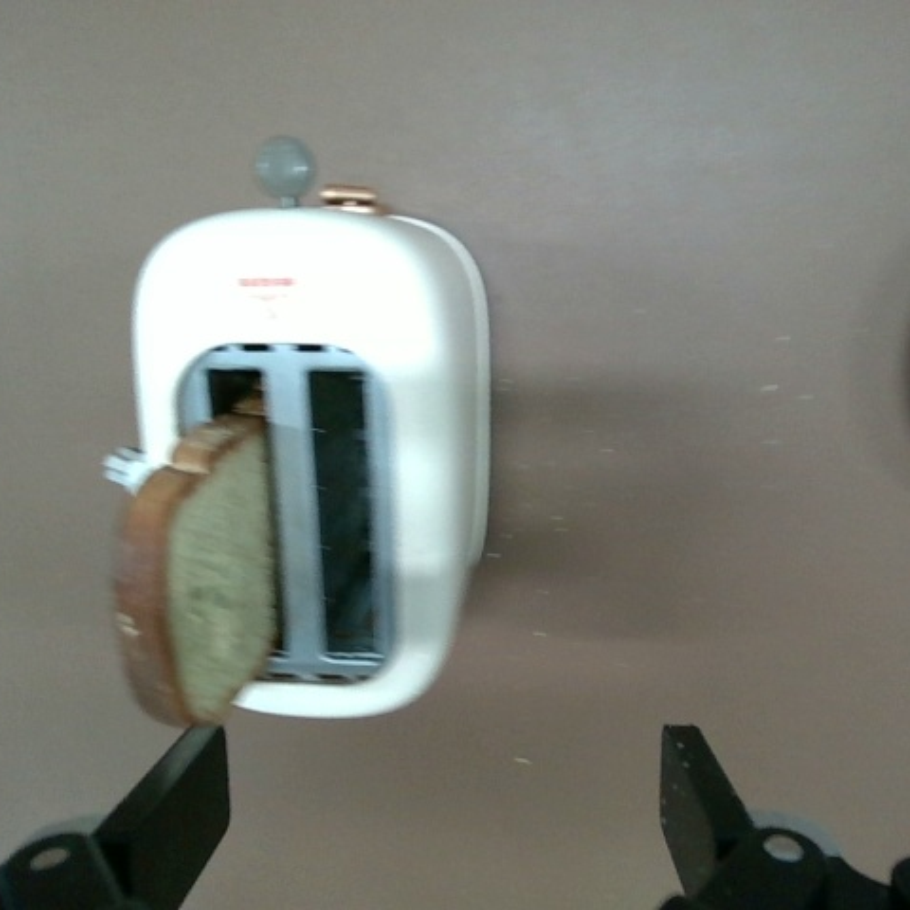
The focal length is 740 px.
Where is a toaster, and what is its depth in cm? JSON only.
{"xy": [342, 308], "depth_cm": 27.9}
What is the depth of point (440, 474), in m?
0.301
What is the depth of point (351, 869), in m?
0.554
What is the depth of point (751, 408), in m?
0.442
